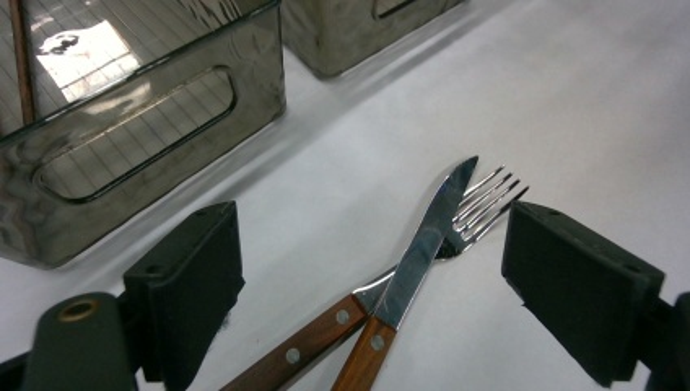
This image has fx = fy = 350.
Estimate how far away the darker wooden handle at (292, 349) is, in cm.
14.8
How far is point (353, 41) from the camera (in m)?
0.211
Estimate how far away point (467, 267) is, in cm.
18.1
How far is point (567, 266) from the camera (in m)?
0.075
